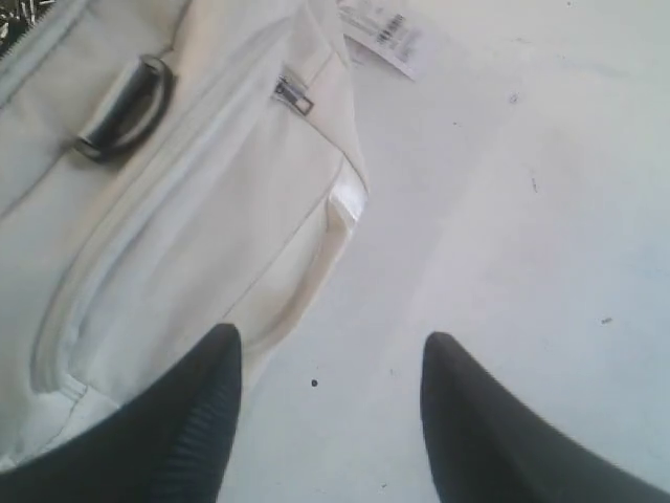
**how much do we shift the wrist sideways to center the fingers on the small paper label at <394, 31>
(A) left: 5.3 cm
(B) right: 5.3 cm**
B

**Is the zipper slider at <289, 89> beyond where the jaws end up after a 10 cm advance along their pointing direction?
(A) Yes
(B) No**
A

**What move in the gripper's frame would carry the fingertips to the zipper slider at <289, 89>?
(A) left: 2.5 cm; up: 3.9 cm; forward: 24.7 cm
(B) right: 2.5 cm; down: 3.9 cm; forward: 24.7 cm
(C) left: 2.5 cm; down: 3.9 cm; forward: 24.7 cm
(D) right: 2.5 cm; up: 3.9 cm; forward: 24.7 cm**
A

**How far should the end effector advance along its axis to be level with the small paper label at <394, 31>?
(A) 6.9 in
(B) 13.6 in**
B

